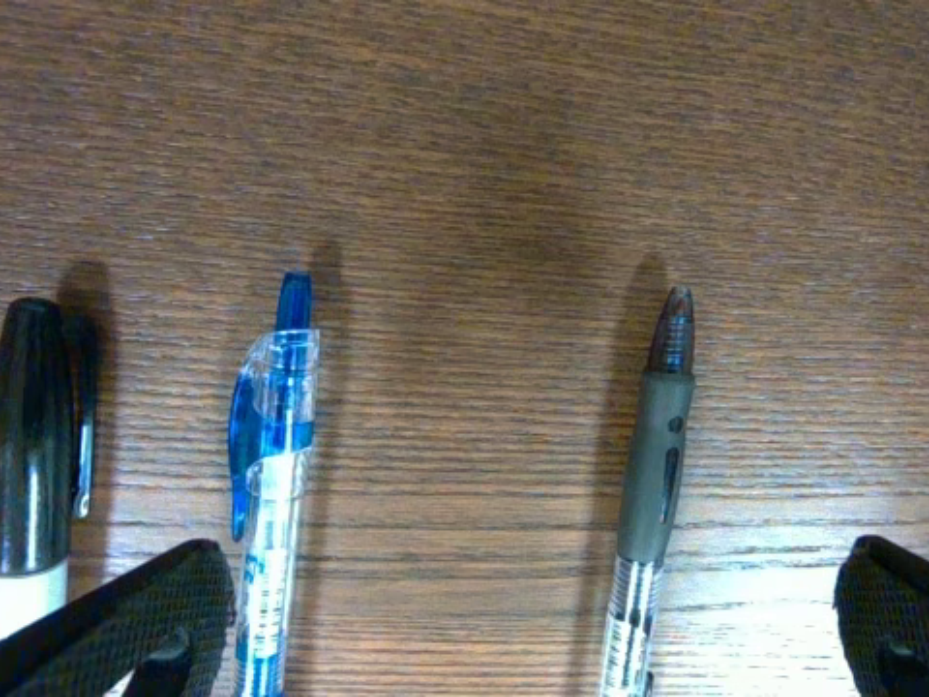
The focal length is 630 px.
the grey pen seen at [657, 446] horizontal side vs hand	right
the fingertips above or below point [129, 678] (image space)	above
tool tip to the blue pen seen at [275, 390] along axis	3.0cm
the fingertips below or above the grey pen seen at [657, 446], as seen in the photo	below
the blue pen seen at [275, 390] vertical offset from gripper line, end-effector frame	1.4cm up
